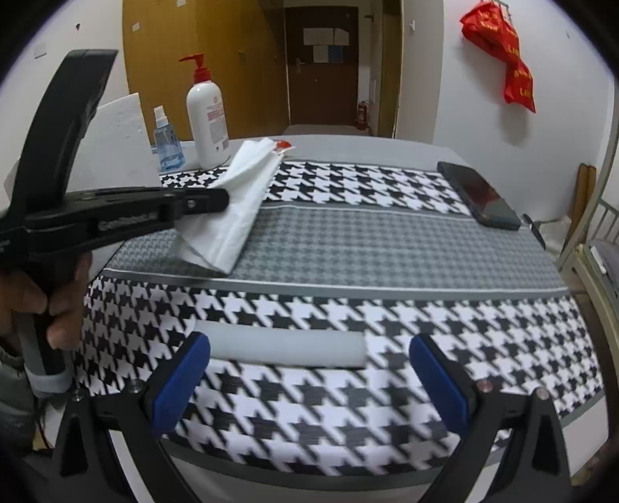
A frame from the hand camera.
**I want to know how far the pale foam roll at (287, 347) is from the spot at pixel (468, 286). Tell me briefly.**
15.2 centimeters or so.

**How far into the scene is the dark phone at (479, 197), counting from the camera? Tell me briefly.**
The camera is 25.6 centimeters from the dark phone at (479, 197).

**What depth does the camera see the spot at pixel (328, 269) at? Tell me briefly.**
Around 18.7 centimeters.

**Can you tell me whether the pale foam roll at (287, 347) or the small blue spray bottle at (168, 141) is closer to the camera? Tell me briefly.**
The pale foam roll is in front.

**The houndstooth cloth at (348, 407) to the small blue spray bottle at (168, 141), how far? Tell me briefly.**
Roughly 47.2 centimeters in a straight line.

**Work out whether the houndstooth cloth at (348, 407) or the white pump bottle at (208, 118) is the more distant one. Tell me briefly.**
The white pump bottle is further away.

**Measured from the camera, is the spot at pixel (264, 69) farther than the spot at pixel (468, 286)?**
Yep.

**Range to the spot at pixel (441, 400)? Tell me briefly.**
The spot at pixel (441, 400) sits about 7.0 centimeters away.

